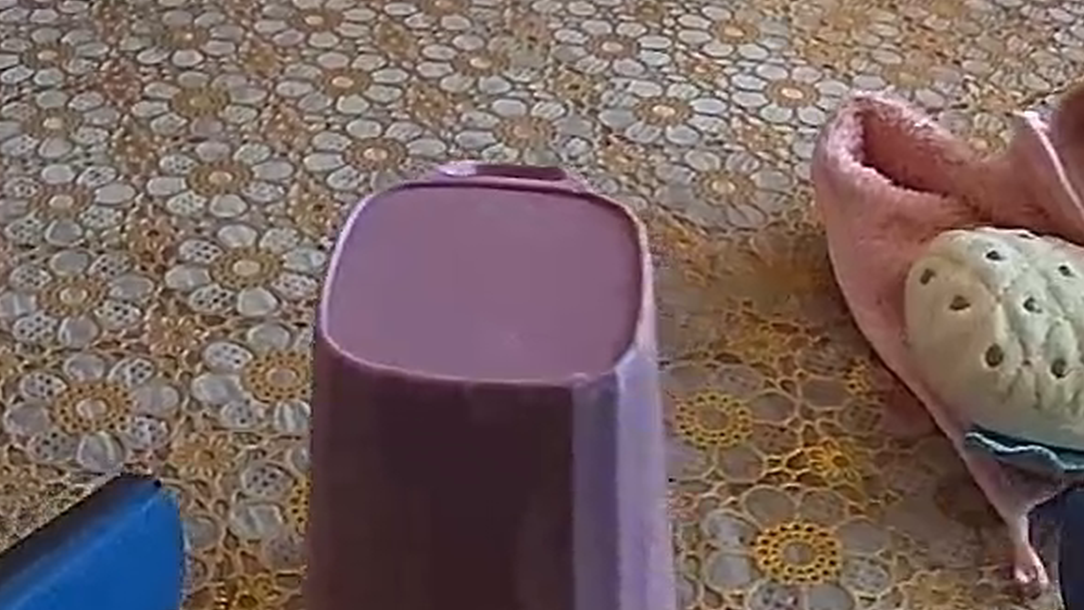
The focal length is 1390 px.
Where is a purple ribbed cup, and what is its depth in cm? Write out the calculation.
Position in the image: (482, 495)
Opposite edges: (310, 492), (668, 492)
Span in the image = 668 - 310 = 358 px
Actual span ≈ 5.8 cm
Depth = focal length · actual span / span in the image = 1390 · 5.8 / 358 = 22.5 cm
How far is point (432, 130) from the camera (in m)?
0.443
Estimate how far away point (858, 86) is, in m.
0.494
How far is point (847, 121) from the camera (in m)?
0.406
